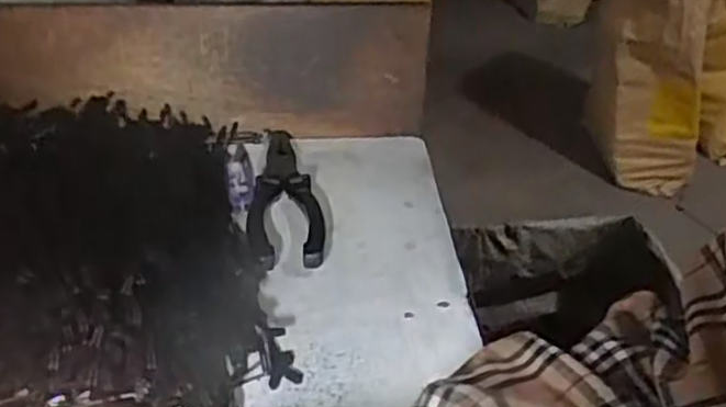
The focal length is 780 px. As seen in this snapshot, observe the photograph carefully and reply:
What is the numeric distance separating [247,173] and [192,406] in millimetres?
242

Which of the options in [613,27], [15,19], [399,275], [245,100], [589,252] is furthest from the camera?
[613,27]

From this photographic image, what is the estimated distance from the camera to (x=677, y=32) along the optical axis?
1.85 metres

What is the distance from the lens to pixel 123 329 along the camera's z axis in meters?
0.40

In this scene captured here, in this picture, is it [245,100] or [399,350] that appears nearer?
[399,350]

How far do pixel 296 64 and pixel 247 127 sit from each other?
70 mm

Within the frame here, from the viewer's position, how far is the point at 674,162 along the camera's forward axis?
6.690ft

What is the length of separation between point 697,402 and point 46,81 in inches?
20.18

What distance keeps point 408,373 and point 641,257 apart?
0.56 meters

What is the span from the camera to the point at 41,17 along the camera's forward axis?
582mm

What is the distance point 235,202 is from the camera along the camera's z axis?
1.826 feet

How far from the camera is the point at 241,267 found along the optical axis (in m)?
0.47

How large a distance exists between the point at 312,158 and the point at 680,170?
1686 mm

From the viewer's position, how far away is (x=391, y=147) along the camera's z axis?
2.118 ft

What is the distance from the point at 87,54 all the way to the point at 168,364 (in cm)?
30.0

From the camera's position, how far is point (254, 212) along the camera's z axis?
530 mm

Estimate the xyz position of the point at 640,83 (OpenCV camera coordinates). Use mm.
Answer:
(681, -294, 1919)

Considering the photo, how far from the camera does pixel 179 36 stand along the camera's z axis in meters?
0.59

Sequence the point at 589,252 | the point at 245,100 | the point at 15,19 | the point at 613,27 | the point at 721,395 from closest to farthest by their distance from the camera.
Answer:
1. the point at 721,395
2. the point at 15,19
3. the point at 245,100
4. the point at 589,252
5. the point at 613,27

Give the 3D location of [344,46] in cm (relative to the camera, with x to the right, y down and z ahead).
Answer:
(-1.5, -12.4, 61.3)

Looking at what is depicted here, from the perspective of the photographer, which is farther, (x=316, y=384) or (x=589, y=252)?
(x=589, y=252)

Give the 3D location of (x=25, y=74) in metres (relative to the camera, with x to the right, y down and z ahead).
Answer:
(-0.261, -0.100, 0.601)

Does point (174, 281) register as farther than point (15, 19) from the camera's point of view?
No
